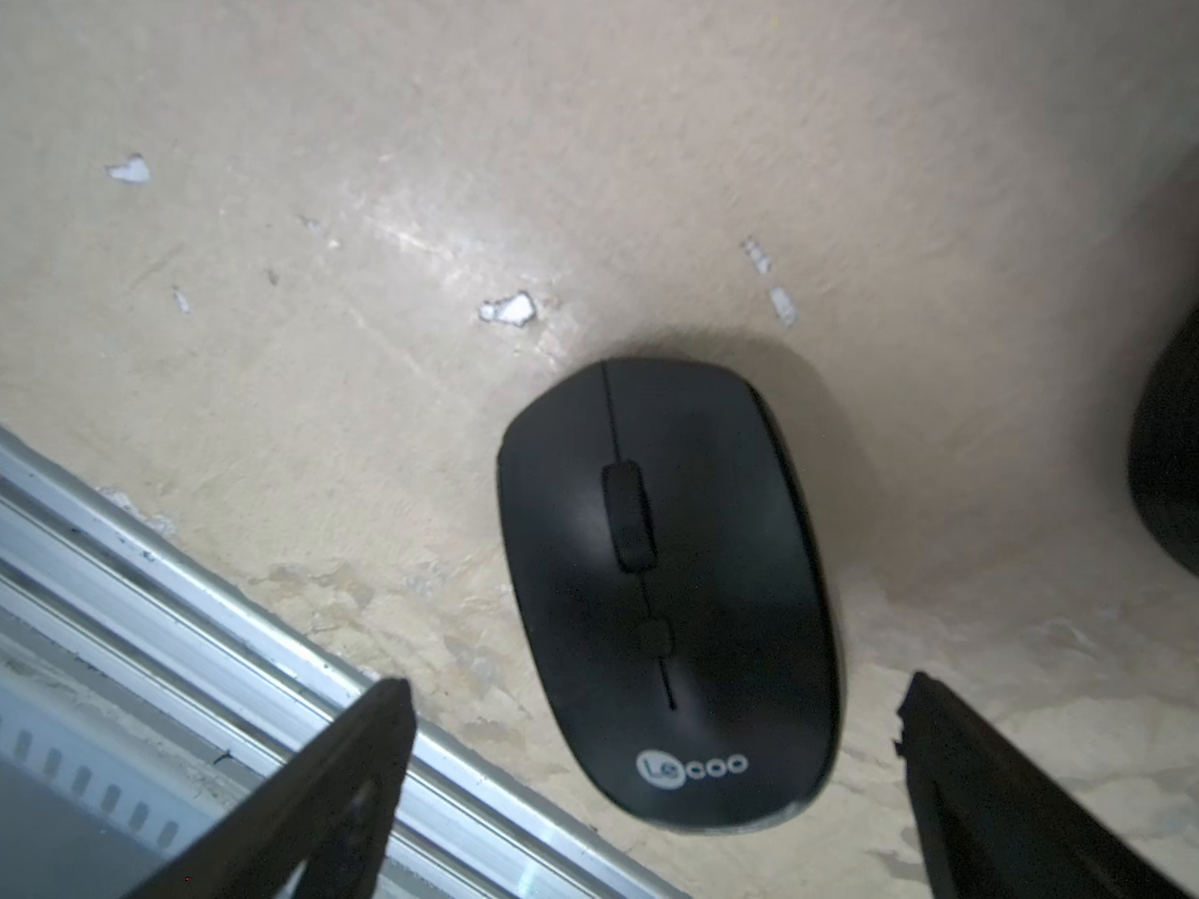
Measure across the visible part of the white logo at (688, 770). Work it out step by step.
Physical span ≈ 1.9 cm
Opposite edges: (636, 768), (737, 773)
Span in the image = √((737 - 636)² + (773 - 768)²) = 101 px
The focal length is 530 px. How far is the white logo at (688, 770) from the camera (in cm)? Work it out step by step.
Depth = focal length · physical span / span in the image = 530 · 1.9 / 101 = 10.0 cm
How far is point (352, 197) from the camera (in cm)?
10.2
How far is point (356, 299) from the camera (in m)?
0.109
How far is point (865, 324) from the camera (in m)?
0.096
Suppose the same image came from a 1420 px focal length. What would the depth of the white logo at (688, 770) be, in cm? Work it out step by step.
Depth = focal length · physical span / span in the image = 1420 · 1.9 / 101 = 26.7 cm
